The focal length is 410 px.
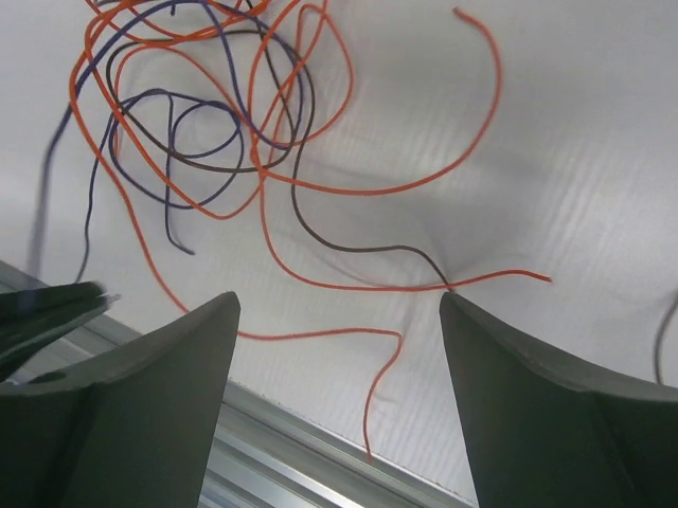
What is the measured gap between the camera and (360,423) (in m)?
0.252

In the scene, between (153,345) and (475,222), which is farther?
(475,222)

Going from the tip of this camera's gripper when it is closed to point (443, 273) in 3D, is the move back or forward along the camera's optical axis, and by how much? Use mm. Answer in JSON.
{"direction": "forward", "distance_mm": 67}

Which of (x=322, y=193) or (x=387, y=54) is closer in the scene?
(x=387, y=54)

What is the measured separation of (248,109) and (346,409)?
0.184 metres

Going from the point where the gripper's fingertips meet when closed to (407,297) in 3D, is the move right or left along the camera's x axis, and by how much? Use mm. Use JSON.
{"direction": "right", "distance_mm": 35}

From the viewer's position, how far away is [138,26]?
240mm

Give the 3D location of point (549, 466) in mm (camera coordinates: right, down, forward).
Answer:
(36, 38, 74)

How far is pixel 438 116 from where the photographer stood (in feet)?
0.659

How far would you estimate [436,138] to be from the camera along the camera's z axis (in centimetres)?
20.3

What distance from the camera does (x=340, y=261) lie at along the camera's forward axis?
23.3 centimetres

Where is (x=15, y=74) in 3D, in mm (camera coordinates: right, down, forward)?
(-221, -118, 276)

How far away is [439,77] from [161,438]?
18.4 centimetres

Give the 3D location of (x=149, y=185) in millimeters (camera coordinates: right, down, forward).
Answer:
(-124, -42, 262)

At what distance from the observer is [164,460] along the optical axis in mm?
91

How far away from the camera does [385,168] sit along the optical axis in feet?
0.702

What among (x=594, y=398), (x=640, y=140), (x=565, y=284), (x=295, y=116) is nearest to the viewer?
(x=594, y=398)

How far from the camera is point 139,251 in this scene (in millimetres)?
276

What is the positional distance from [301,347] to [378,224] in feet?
0.298

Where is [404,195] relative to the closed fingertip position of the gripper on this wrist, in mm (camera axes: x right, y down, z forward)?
(32, -47, 64)

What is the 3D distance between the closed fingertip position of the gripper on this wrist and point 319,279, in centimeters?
9.1

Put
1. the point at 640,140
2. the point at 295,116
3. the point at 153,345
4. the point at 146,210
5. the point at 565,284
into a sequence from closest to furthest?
1. the point at 153,345
2. the point at 640,140
3. the point at 565,284
4. the point at 295,116
5. the point at 146,210

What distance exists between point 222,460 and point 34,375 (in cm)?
18.4

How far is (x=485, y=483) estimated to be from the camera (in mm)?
106

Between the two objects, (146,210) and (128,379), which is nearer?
(128,379)

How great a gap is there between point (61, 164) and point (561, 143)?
30.6 cm

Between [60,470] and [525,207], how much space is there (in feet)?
0.637
